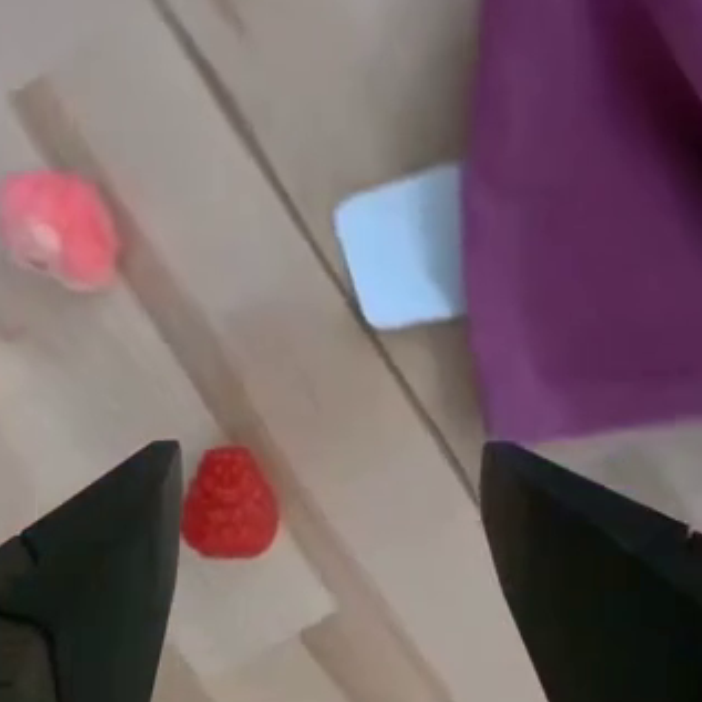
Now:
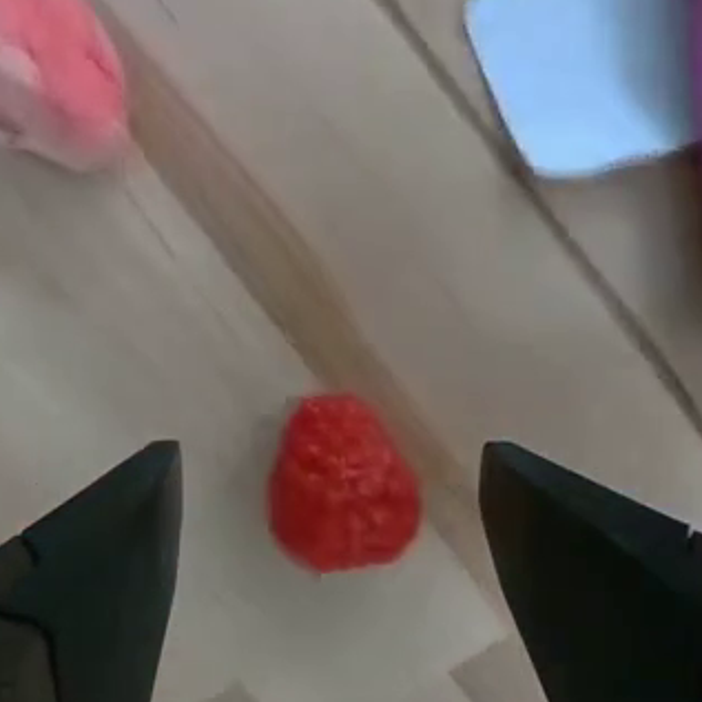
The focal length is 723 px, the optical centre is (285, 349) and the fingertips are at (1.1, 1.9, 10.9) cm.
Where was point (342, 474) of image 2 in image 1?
[228, 498]
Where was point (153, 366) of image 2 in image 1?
[121, 415]
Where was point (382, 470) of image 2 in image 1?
[254, 497]
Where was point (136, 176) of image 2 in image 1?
[118, 294]
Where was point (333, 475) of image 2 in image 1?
[222, 498]
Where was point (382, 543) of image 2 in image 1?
[249, 545]
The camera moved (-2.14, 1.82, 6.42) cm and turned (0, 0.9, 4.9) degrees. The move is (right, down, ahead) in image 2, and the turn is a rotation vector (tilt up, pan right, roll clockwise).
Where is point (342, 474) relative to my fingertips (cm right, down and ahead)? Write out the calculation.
In image 1: (228, 498)
Lens distortion: small
With the camera's turn undone = (228, 498) rotated by (0, -0.9, -4.9) degrees = (230, 503)
Parallax in x = 230 − 342 = -112 px
Pixels from centre = 230 − 285 = -55 px
Depth = (focal length × move right − pixels from centre × move ahead) ÷ parallax = (723 × (-2.14) − (-55) × 6.42) ÷ (-112) = (-1547.22 − (-353.1)) ÷ (-112) = -1194.12 ÷ (-112) = 10.7 cm
Right of the camera = (x − centre x) × depth ÷ focal length = (342 − 285) × 10.7 ÷ 723 = 0.8 cm
Down from the camera = (y − centre y) × depth ÷ focal length = (474 − 349) × 10.7 ÷ 723 = 1.8 cm
From the fingertips = (right, down, depth) − fingertips = (0.8, 1.8, 10.7) − (1.1, 1.9, 10.9) = (-0.3, -0.1, -0.2) cm
Between the fingers? yes
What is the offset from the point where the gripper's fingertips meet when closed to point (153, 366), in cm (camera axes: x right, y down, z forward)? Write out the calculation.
In image 1: (121, 415)
Lens distortion: small
With the camera's turn undone = (121, 415) rotated by (0, -0.9, -4.9) degrees = (115, 430)
Parallax in y = 430 − 366 = 64 px
Pixels from centre = 430 − 349 = 81 px
Depth = (focal length × move down − pixels from centre × move ahead) ÷ parallax = (723 × 1.82 − 81 × 6.42) ÷ 64 = (1315.86 − 520.02) ÷ 64 = 795.84 ÷ 64 = 12.4 cm
Right of the camera = (x − centre x) × depth ÷ focal length = (153 − 285) × 12.4 ÷ 723 = -2.3 cm
Down from the camera = (y − centre y) × depth ÷ focal length = (366 − 349) × 12.4 ÷ 723 = 0.3 cm
From the fingertips = (right, down, depth) − fingertips = (-2.3, 0.3, 12.4) − (1.1, 1.9, 10.9) = (-3.4, -1.6, 1.5) cm
Between the fingers? no
